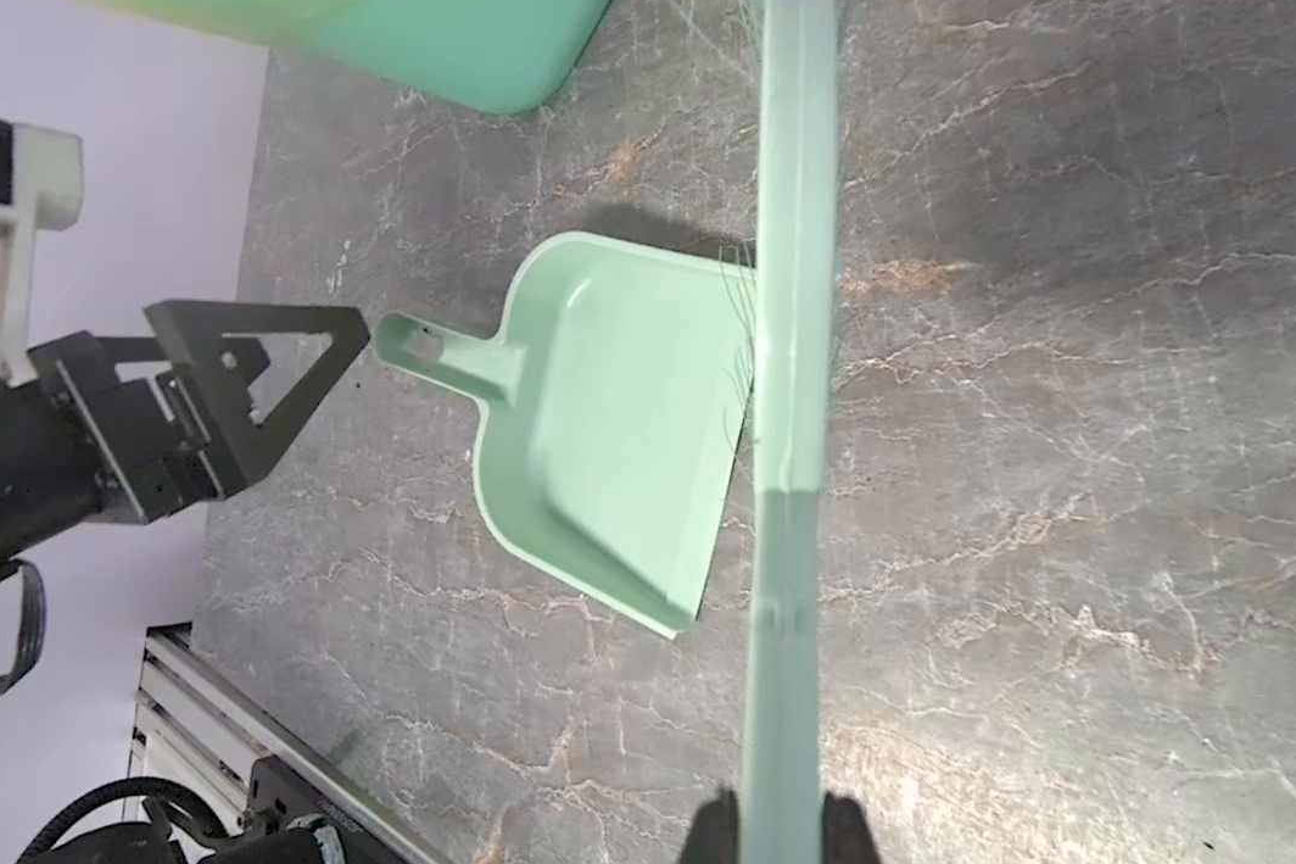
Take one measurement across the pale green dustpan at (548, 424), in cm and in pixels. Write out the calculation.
Real size ~ 14.6 cm
Endpoints: (518, 554), (592, 235)
Size in the image = sqrt((592 - 518)**2 + (554 - 235)**2) = 327 px
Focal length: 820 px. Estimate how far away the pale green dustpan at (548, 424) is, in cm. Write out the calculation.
Depth = focal length * real size / size in the image = 820 * 14.6 / 327 = 36.6 cm
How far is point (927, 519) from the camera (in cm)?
28.6
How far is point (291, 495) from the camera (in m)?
0.555
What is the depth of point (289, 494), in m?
0.558
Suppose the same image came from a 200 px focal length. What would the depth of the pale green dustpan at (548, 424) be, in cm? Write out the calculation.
Depth = focal length * real size / size in the image = 200 * 14.6 / 327 = 8.9 cm
